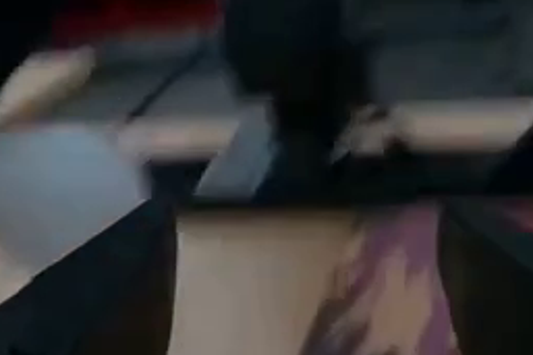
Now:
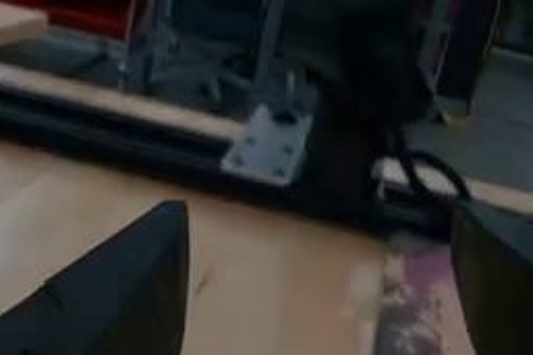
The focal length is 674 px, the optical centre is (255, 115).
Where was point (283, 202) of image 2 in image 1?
[259, 203]
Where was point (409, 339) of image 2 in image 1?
[341, 326]
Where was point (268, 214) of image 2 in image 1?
[248, 219]
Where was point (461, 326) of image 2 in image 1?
[398, 298]
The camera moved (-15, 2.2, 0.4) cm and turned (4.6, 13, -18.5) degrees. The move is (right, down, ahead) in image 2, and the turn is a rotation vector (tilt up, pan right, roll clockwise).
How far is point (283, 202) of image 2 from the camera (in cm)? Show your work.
In image 1: (259, 203)
Lens distortion: small
Without the rotation = (259, 203) rotated by (-4.6, -13, 18.5) degrees = (66, 233)
Parallax in x = 66 - 283 = -217 px
Pixels from centre = 66 - 255 = -189 px
Depth = (focal length · move right - pixels from centre · move ahead) / parallax = (674 · (-15) - (-189) · 0.4) / (-217) = (-10110 - (-75.6)) / (-217) = -10034.4 / (-217) = 46.2 cm
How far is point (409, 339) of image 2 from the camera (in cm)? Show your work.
In image 1: (341, 326)
Lens distortion: small
Without the rotation = (341, 326) rotated by (-4.6, -13, 18.5) degrees = (107, 381)
Parallax in x = 107 - 409 = -302 px
Pixels from centre = 107 - 255 = -148 px
Depth = (focal length · move right - pixels from centre · move ahead) / parallax = (674 · (-15) - (-148) · 0.4) / (-302) = (-10110 - (-59.2)) / (-302) = -10050.8 / (-302) = 33.3 cm
